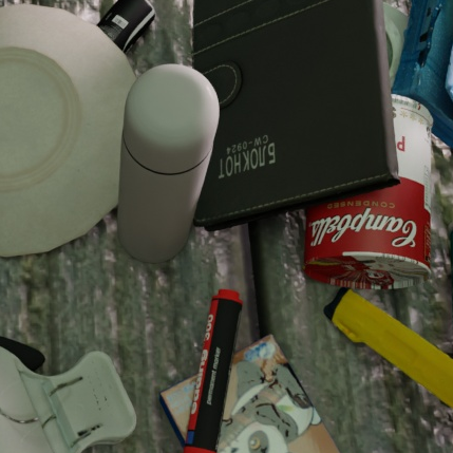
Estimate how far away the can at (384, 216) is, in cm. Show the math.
Edge pixels: (394, 94), (388, 289)
Real size across the line of sight ≈ 13.6 cm
Apparent size = √((394 − 388)² + (289 − 94)²) = 195 px
Focal length ≈ 970 px
Distance = focal length × real size ÷ apparent size = 970 × 13.6 ÷ 195 = 67.7 cm
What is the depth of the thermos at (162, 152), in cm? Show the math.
Edge pixels: (176, 64), (157, 263)
Real size across the line of sight ≈ 12.4 cm
Apparent size = √((176 − 157)² + (263 − 64)²) = 200 px
Distance = focal length × real size ÷ apparent size = 970 × 12.4 ÷ 200 = 60.1 cm
